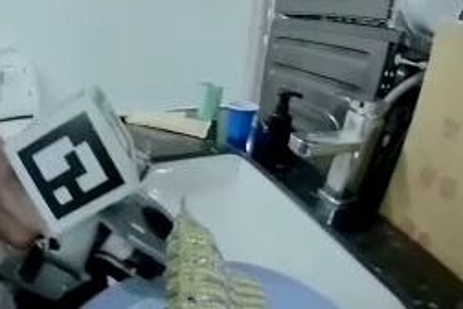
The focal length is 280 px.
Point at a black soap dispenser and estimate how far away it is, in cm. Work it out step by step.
Pixel: (272, 151)
Edge pixels: (270, 167), (283, 91)
Span in pixels = √((283 − 270)² + (167 − 91)²) = 77 px
True span ≈ 14.3 cm
Distance from the camera = focal length × true span / span in pixels = 280 × 14.3 / 77 = 52.0 cm
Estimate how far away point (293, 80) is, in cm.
87.3
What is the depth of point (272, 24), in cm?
89.8
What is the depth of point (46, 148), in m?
0.148
